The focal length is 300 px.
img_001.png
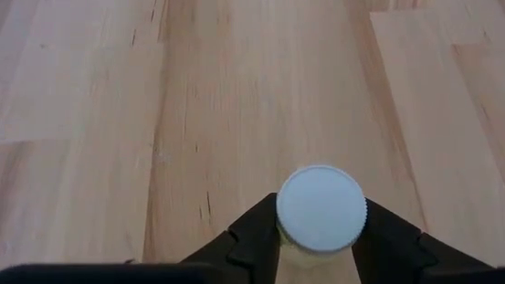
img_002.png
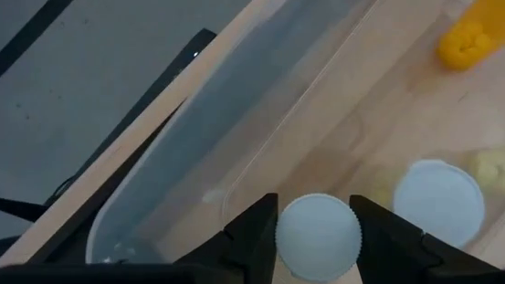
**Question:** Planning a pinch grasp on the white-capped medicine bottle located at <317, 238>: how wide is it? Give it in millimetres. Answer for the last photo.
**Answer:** 26 millimetres

